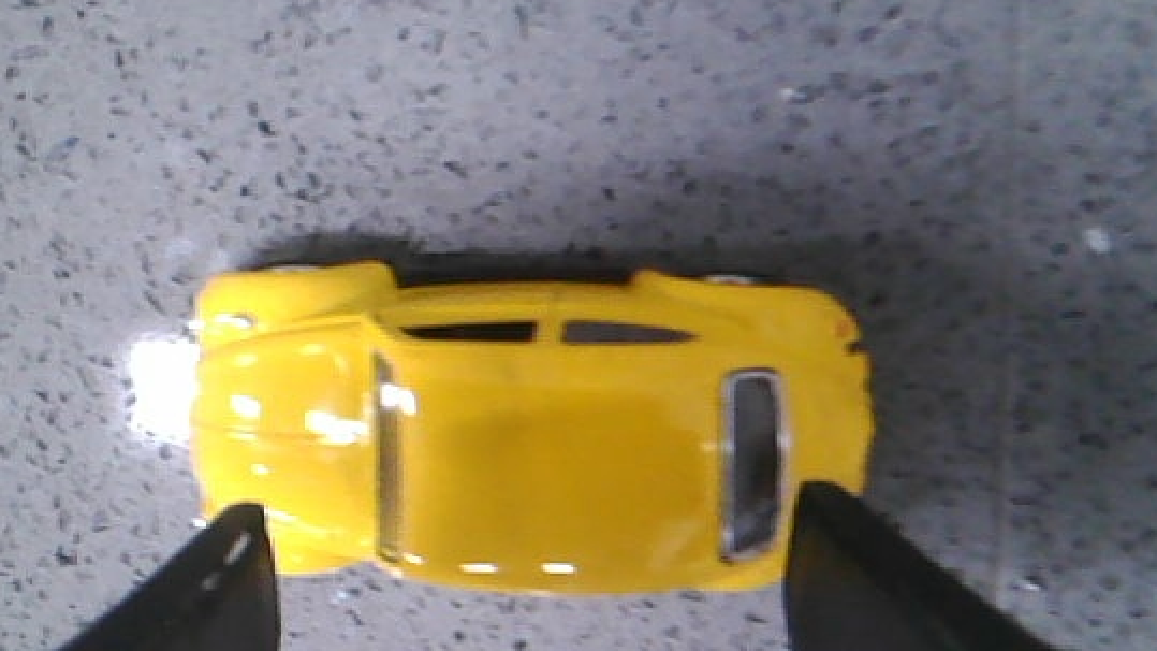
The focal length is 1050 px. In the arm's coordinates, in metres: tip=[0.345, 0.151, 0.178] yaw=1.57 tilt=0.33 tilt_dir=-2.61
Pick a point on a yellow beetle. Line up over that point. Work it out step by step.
Yellow beetle: at (511, 437)
Where the gripper would land: (584, 506)
Error right in the picture ≈ -0.010 m
Error up in the picture ≈ 0.010 m
Picture right, in the arm's axes = (cos(yaw), sin(yaw)) = (cos(1.57), sin(1.57)) = (0.001, 1.000)
Picture up, in the arm's axes = (-sin(yaw), cos(yaw)) = (-1.000, 0.001)
Move = error right · picture right + error up · picture up = -0.010 · (0.001, 1.000) + 0.010 · (-1.000, 0.001) = (-0.010, -0.010) m
Target = tip + move = (0.345, 0.151) + (-0.010, -0.010) = (0.335, 0.141) m
Distance to move = √((-0.010)² + (-0.010)²) = 0.014 m
Lined up to begin with (within 0.02 m)? 0.014 < 0.02, so yes
